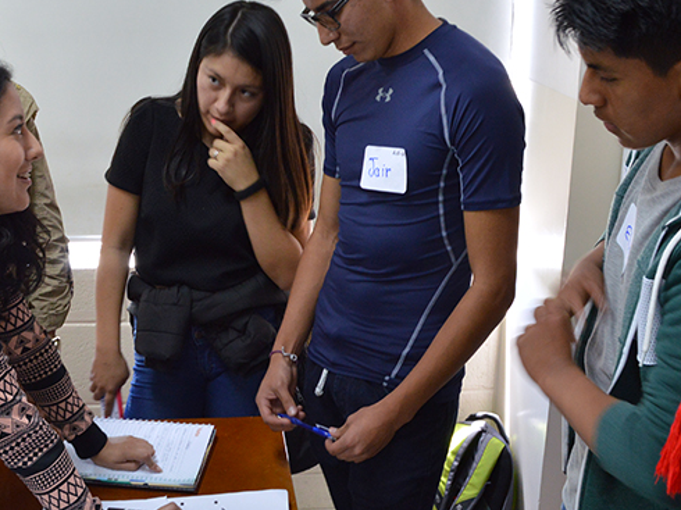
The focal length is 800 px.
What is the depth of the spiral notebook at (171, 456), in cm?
131.8
